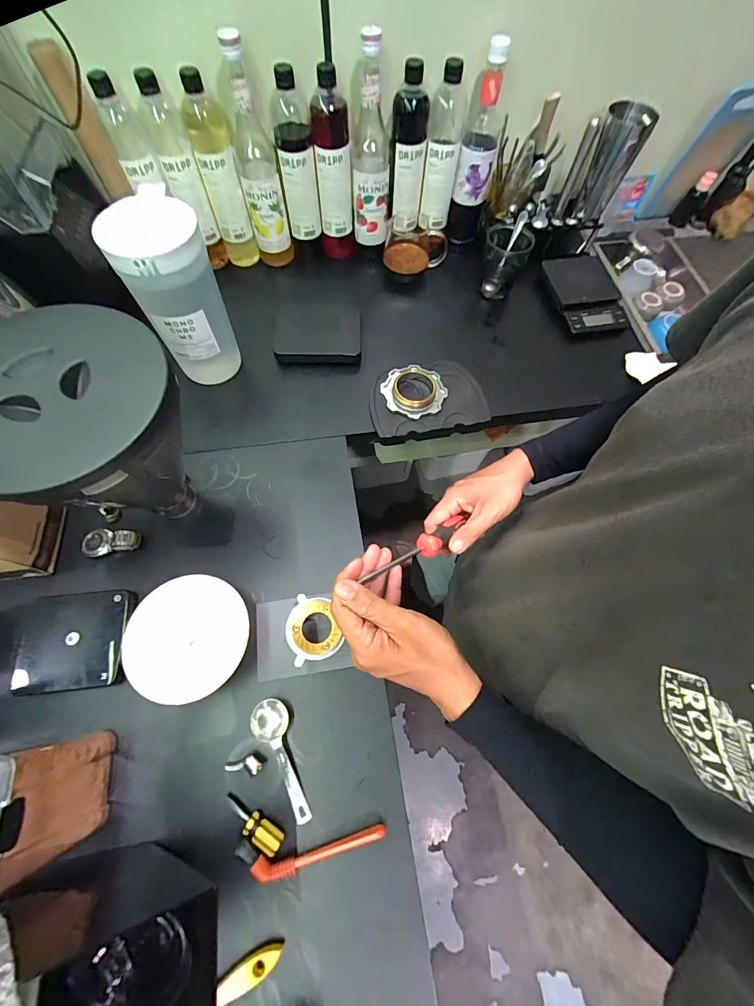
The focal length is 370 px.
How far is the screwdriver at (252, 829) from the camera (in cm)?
40.9
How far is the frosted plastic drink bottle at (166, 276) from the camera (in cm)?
55.6
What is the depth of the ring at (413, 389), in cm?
65.3
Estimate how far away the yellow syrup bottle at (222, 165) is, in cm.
63.8
